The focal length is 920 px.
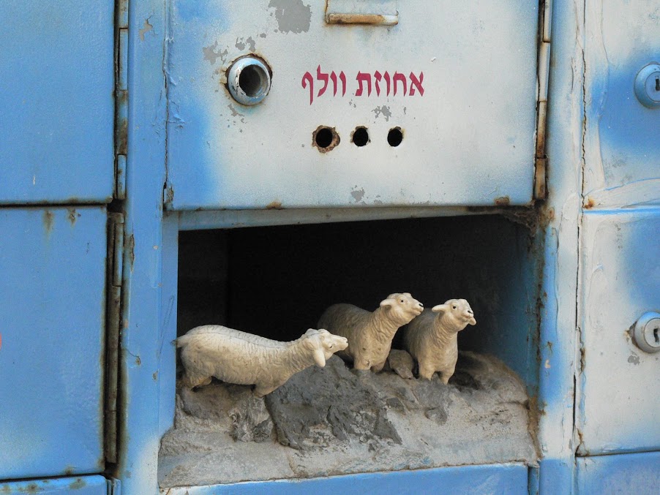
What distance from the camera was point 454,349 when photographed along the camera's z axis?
95.0 inches

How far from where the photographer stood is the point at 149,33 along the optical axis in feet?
6.42

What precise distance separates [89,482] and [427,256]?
4.15ft

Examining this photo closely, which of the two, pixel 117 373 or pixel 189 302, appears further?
pixel 189 302

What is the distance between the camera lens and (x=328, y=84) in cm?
209

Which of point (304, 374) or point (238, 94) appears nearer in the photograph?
point (238, 94)

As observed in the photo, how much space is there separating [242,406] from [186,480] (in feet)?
0.77

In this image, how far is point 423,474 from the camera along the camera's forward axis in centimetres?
220

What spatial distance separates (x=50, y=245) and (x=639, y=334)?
57.3 inches

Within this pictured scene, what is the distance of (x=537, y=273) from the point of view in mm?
2336

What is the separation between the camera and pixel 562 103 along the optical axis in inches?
90.0

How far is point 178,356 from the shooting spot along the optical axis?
230 cm

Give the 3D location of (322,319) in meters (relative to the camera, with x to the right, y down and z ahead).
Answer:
(-0.02, 0.21, 2.62)

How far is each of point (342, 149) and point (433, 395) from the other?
0.72 m

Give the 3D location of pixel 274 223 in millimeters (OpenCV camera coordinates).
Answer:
(-130, -56, 2141)

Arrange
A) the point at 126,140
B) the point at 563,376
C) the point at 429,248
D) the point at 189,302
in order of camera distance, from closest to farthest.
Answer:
1. the point at 126,140
2. the point at 563,376
3. the point at 429,248
4. the point at 189,302

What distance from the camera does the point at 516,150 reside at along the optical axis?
2252mm

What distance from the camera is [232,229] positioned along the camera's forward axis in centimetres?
372

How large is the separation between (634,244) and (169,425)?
124cm

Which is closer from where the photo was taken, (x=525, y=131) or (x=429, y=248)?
(x=525, y=131)

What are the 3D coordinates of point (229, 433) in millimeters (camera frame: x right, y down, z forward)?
(-237, 438, 2168)

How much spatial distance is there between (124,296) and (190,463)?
1.36 feet

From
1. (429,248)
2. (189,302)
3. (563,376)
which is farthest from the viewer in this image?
(189,302)
